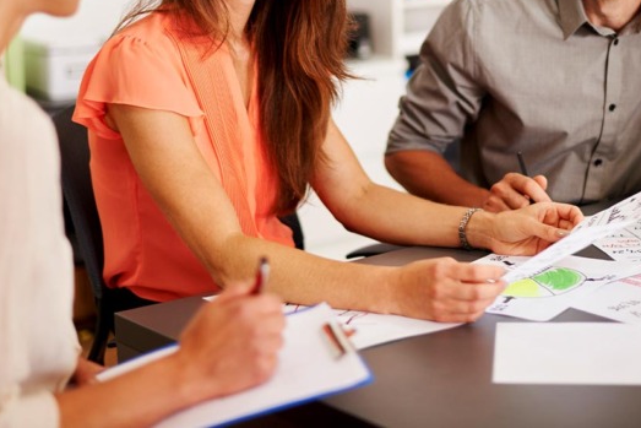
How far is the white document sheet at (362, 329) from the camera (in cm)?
141.4
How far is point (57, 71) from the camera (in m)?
3.469
